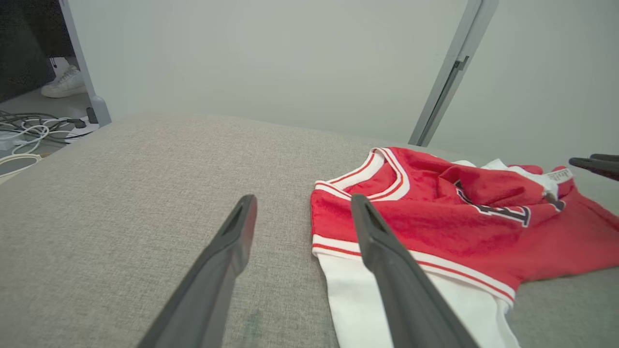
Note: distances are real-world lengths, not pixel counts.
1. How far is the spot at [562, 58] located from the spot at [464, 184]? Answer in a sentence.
Going straight from the spot at [562, 58] to the spot at [464, 184] covers 639 mm.
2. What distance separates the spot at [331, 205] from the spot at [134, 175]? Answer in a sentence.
The straight-line distance between the spot at [331, 205] and the spot at [134, 175] is 209 mm.
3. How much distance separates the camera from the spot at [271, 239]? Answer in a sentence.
The z-distance from the camera to the spot at [271, 239] is 201 mm.
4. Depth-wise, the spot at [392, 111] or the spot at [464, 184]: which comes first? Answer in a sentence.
Between the spot at [392, 111] and the spot at [464, 184], the one more in the foreground is the spot at [464, 184].
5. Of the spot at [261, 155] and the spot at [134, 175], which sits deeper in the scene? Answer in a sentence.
Of the spot at [261, 155] and the spot at [134, 175], the camera is farther from the spot at [261, 155].
